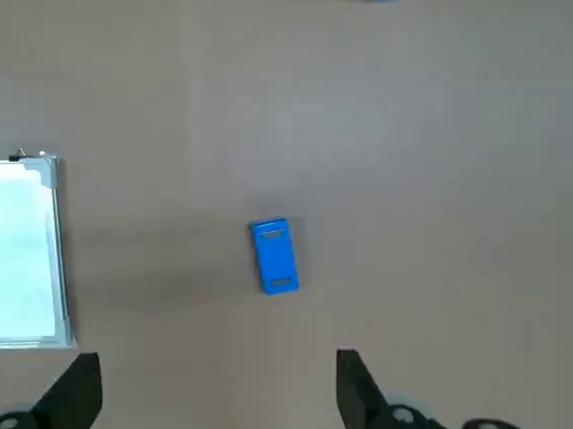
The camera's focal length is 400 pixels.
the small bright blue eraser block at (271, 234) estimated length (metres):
0.109
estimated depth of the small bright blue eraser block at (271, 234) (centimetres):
58.0
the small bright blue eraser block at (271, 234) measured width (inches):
2.1
